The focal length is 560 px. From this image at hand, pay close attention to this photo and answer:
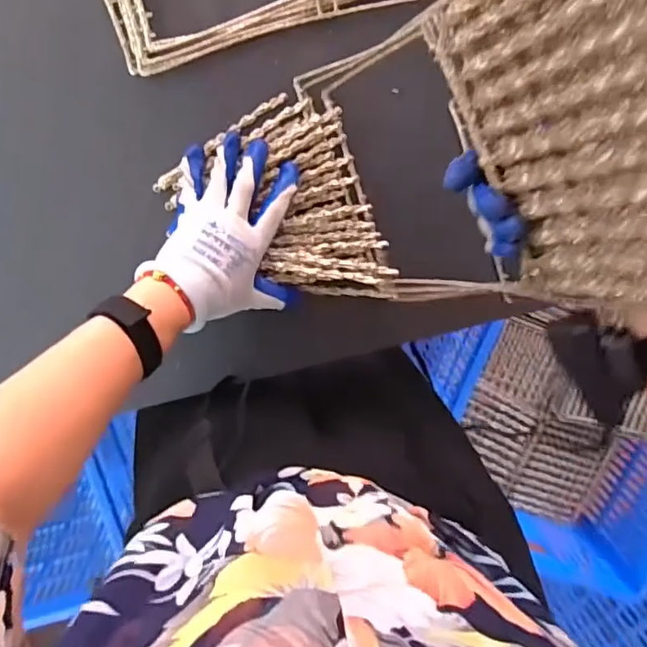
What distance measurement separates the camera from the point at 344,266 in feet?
1.716

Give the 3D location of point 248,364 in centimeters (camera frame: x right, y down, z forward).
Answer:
(-8.0, 3.4, 58.6)

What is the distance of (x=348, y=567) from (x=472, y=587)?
0.050m

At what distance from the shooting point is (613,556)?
1.224 m

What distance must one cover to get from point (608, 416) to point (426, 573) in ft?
0.623

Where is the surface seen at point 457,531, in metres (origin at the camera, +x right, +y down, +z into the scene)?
(0.078, 0.118, 0.371)

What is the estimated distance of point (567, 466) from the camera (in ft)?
4.060

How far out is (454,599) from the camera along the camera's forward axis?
0.245 meters

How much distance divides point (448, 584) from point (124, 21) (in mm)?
484

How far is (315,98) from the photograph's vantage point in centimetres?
50.3

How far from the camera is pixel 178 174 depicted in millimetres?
508

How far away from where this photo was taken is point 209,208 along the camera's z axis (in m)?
0.482

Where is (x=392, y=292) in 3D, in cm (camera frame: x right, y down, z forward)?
(6.5, -3.8, 55.4)

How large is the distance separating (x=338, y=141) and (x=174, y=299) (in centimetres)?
21.4

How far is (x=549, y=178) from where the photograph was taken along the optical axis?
0.333 meters

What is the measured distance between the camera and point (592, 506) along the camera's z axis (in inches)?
49.85
